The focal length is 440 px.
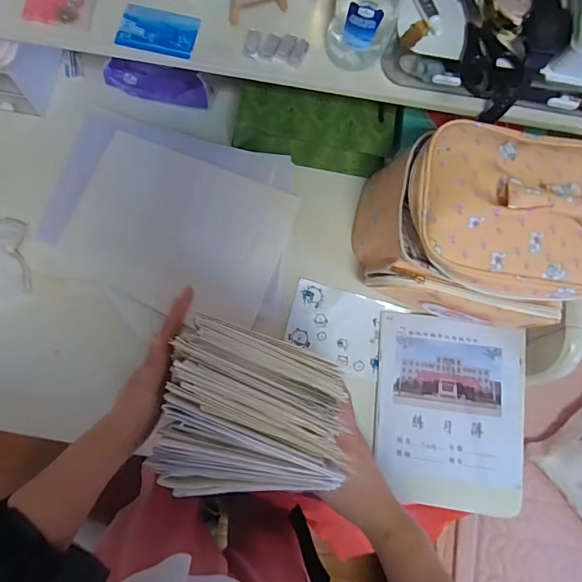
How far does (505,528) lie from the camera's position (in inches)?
32.48

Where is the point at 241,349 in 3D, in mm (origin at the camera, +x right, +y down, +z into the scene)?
(-42, 48, 368)

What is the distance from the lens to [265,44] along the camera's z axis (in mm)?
463

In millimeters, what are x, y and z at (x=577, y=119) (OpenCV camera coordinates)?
(312, -191, 512)

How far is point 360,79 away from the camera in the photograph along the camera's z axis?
0.501 metres

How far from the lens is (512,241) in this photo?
1.469 ft

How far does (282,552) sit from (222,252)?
0.411m

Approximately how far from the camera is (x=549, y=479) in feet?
2.654

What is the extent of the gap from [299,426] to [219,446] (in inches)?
2.55

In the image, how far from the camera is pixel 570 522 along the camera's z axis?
2.696 feet

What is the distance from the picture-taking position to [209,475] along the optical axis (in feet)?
1.157

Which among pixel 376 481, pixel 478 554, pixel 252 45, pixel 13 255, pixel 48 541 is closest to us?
pixel 48 541

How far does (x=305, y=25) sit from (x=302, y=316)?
339 mm

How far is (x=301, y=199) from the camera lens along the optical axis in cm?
59.1

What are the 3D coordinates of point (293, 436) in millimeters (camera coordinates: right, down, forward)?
(0, 112, 355)

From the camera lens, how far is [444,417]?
56.4 centimetres

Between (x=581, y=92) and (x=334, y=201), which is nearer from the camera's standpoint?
(x=581, y=92)

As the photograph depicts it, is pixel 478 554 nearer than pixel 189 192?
No

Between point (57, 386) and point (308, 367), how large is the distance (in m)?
0.340

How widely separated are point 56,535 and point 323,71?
50.1 centimetres

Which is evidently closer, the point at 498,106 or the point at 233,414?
the point at 233,414

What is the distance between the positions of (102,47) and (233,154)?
0.193 metres

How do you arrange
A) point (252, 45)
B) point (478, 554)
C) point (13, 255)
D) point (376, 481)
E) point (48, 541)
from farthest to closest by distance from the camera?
1. point (478, 554)
2. point (13, 255)
3. point (252, 45)
4. point (376, 481)
5. point (48, 541)
